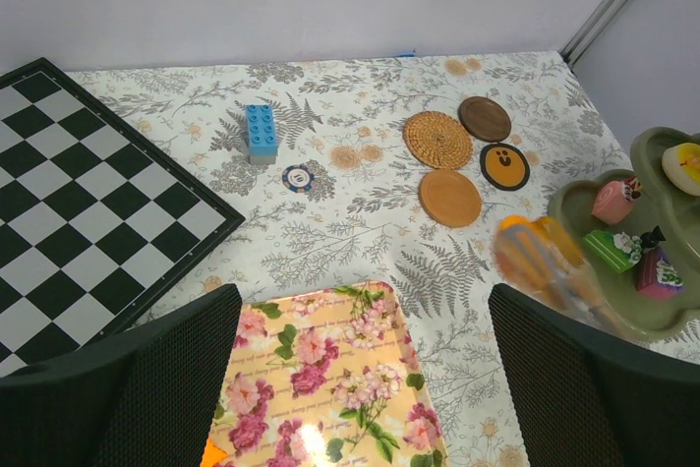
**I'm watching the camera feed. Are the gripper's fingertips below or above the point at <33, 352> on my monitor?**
In the photo, the gripper's fingertips are above the point at <33, 352>.

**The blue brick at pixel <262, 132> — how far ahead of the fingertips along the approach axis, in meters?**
Roughly 0.338 m.

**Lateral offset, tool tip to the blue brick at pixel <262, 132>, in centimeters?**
Should be 13.1 cm left.

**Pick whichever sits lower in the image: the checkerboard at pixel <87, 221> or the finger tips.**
In the image, the finger tips appear lower than the checkerboard at pixel <87, 221>.

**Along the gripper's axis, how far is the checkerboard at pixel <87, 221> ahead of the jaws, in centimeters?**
About 20.1 cm along the axis.

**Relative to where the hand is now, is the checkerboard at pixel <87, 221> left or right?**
That's left.

